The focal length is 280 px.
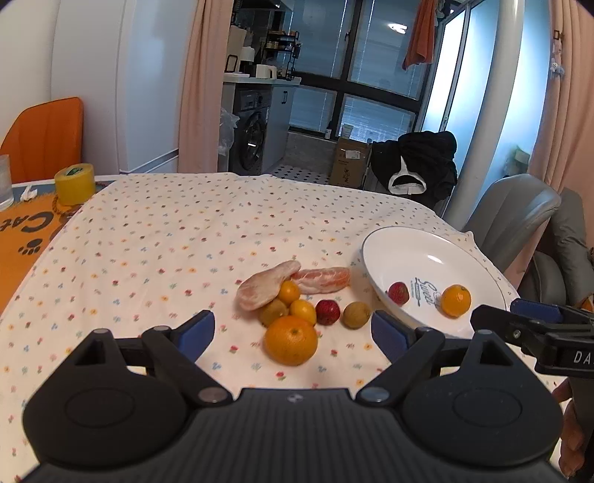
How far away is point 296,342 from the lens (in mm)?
206

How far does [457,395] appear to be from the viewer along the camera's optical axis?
0.05 metres

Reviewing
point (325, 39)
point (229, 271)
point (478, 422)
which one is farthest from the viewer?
point (325, 39)

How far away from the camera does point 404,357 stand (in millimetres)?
75

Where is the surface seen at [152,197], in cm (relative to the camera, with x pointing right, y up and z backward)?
(-23.4, 8.4, -41.0)

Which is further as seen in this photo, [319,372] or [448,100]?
[448,100]

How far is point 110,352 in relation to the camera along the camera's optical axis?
0.230 ft

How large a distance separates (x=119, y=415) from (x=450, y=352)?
10.1cm

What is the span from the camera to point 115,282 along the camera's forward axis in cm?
25.0

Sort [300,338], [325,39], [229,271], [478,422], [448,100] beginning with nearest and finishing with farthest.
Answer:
[478,422] < [300,338] < [229,271] < [448,100] < [325,39]

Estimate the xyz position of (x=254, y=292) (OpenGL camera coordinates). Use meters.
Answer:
(-0.034, -0.038, -0.236)

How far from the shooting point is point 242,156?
1.77 meters

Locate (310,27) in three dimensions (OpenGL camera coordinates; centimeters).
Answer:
(17.5, 226.7, -216.1)

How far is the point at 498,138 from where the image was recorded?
0.95 m

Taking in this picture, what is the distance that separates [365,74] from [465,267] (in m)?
2.63

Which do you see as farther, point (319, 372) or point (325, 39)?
point (325, 39)

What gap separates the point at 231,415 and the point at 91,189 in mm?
497

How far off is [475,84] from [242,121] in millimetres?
1451

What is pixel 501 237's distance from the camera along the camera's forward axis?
0.92 metres

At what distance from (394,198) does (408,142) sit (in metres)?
0.76

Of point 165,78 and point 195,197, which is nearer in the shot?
point 195,197

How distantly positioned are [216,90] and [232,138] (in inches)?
15.71

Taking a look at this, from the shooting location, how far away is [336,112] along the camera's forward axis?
2539 mm
